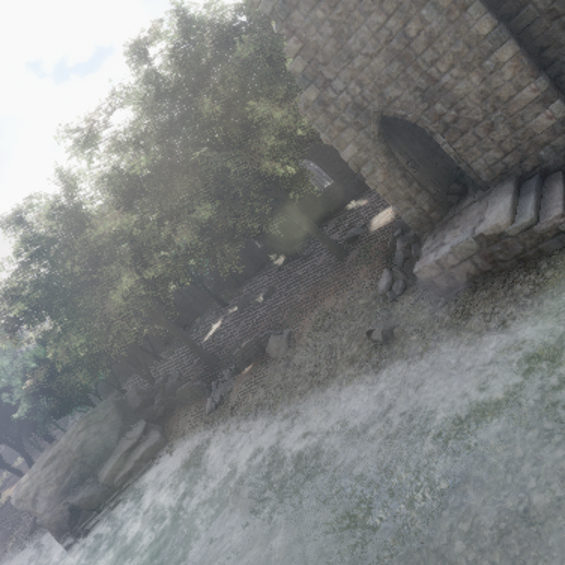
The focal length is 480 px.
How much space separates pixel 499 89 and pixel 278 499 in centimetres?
1344

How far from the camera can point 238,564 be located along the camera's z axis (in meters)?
14.8

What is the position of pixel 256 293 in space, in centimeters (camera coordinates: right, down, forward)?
(-149, 66, 3223)

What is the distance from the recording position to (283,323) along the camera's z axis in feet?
73.6

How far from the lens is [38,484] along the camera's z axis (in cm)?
2897

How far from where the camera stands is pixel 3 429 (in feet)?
123

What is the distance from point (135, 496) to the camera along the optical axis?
25.0m

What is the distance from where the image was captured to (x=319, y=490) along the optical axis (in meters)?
13.8

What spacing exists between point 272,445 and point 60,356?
1214 centimetres

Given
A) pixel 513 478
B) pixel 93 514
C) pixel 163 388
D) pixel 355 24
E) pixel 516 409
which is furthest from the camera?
pixel 163 388

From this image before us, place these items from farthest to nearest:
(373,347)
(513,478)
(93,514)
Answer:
(93,514) > (373,347) > (513,478)

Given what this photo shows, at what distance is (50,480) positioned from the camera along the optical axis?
95.0ft

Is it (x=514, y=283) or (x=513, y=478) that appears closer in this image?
(x=513, y=478)

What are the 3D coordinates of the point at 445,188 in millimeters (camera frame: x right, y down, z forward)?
(5543, -3178, 15423)

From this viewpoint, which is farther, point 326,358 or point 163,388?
point 163,388

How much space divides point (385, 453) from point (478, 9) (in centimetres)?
1142

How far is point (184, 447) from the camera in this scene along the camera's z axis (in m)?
24.0

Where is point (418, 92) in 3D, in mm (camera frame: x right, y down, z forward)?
(3888, -5407, 12916)

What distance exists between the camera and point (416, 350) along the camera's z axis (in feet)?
45.3

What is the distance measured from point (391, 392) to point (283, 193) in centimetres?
1050

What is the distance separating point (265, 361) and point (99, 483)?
12.1 metres

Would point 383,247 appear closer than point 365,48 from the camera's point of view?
No

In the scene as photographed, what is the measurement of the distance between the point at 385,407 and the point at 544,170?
8.14 m
